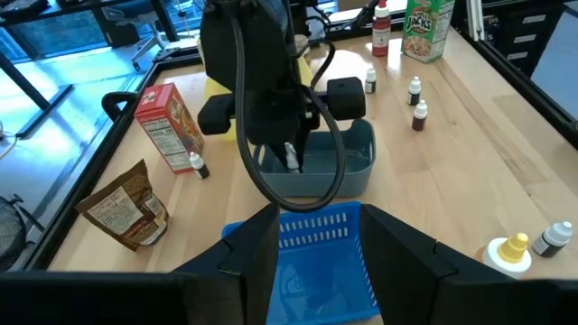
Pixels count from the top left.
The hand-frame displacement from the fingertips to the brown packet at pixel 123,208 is 20.7 centimeters to the left, 10.8 centimeters down and 20.3 centimeters forward.
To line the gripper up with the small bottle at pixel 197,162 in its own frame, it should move 15.1 centimeters to the left and 8.8 centimeters down.
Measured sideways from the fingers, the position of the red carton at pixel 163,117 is 18.5 centimeters to the left.
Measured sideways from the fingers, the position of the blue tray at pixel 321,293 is 2.1 centimeters to the right.
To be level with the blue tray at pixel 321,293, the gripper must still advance 14.6 centimeters.
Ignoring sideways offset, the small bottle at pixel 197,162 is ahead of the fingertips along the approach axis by 31.0 centimeters.
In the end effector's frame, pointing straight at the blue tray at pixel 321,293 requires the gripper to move down.
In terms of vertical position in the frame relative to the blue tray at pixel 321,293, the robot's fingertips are further up.
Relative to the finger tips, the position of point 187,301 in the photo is lower.
